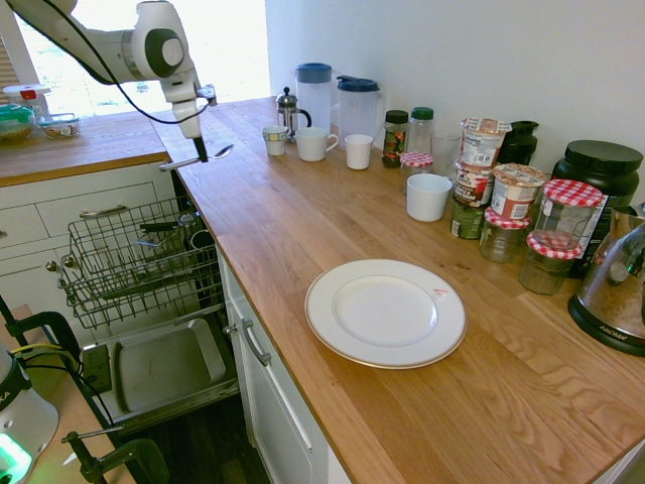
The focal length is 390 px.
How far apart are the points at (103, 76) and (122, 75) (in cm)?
4.2
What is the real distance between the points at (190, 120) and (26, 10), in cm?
33.0
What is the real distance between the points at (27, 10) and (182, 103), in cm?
31.0
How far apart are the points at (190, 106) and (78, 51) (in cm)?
21.3
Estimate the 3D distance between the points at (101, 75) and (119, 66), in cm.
5.1
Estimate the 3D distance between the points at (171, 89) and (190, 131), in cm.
9.2
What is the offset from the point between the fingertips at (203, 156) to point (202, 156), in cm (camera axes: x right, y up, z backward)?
0.1, -0.2, 1.1
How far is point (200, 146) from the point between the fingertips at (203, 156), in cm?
3.8
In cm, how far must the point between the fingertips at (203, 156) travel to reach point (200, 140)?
5.5
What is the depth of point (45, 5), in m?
0.525
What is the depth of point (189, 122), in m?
0.842
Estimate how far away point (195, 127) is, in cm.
85.1
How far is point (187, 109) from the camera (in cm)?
83.0
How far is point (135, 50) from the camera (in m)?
0.716
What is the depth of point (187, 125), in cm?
84.4
